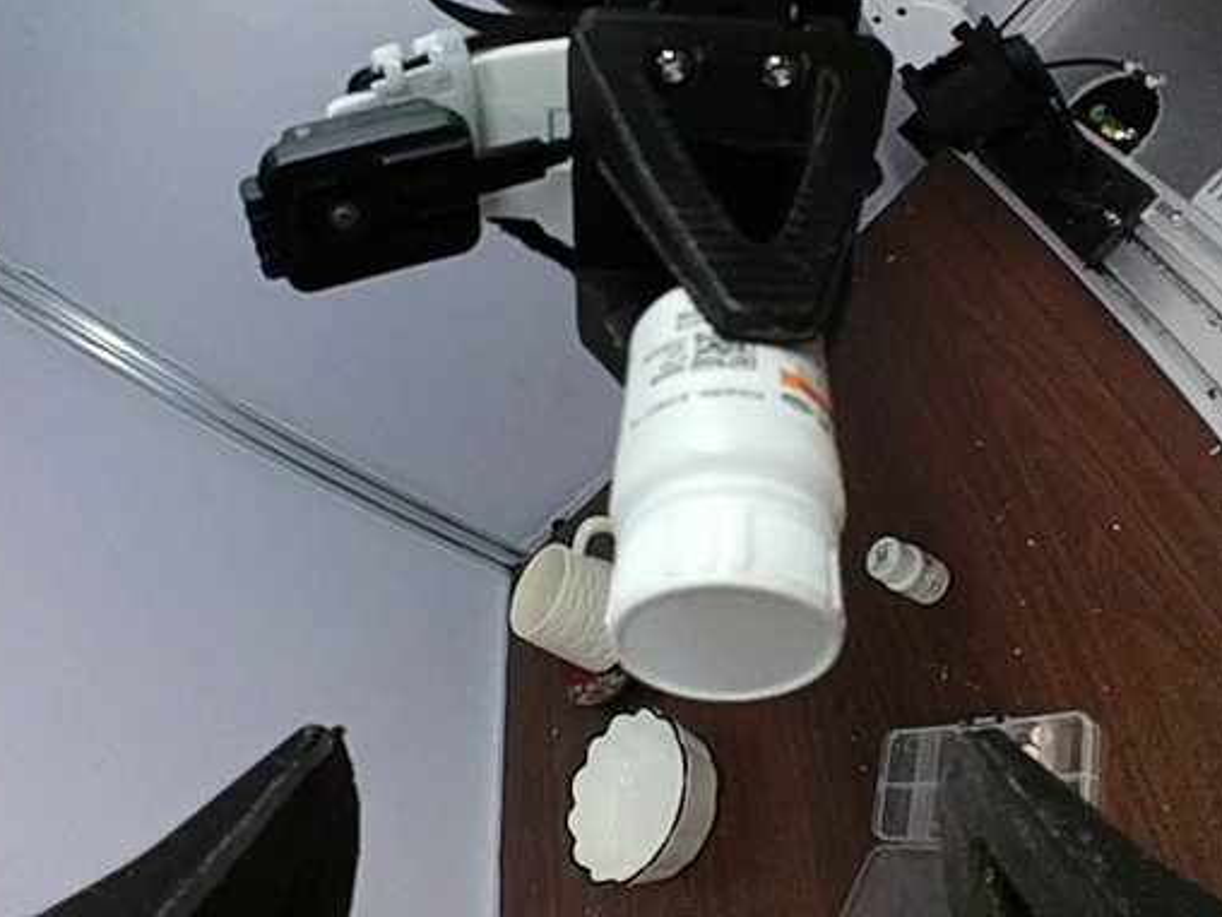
Input: Assess: is the white bottle at [730, 494] narrow enough for a finger spread of 2 centimetres?
Output: No.
Input: Is the width of the round white cap at [725, 586] under 1.3 centimetres?
Output: No.
Input: Express, in the camera's frame, the shift needed to bring the white bottle at [730, 494] to the location of the round white cap at [725, 586]: left/right, up/down, forward/back.
Output: Left by 0.1 centimetres, down by 0.9 centimetres, back by 0.7 centimetres.
Input: The round white cap at [725, 586] is where the small bottle at [896, 561] needs to go. Does it have to move closer to the camera or farther from the camera?
Output: Closer.
Input: what sideways direction should the small bottle at [896, 561] move in to be centred in the image horizontally?
Output: Left.
